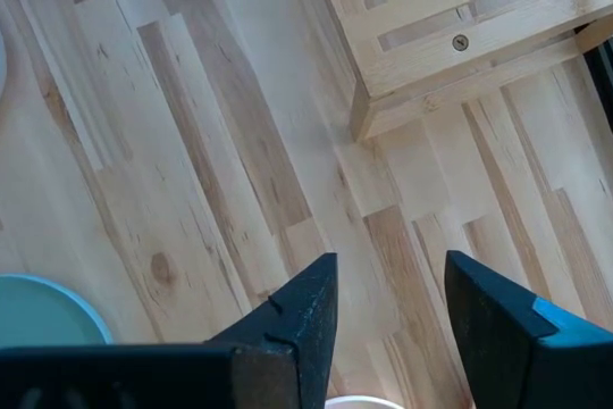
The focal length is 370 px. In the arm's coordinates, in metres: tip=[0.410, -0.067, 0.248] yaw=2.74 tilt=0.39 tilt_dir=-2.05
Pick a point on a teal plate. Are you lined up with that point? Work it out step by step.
Teal plate: at (42, 316)
Where the gripper would land: (361, 231)
Gap right in the image ≈ -0.301 m
Gap up in the image ≈ -0.080 m
Image right, in the arm's axes = (cos(yaw), sin(yaw)) = (cos(2.74), sin(2.74)) = (-0.920, 0.391)
Image up, in the arm's axes = (-sin(yaw), cos(yaw)) = (-0.391, -0.920)
Move = gap right * image right + gap up * image up = -0.301 * (-0.920, 0.391) + (-0.080) * (-0.391, -0.920) = (0.308, -0.044) m
Target = tip + move = (0.410, -0.067) + (0.308, -0.044) = (0.718, -0.111) m
Distance to move = sqrt(0.308^2 + (-0.044)^2) = 0.311 m
Lined up (within 0.02 m)? 0.311 >= 0.02, so no
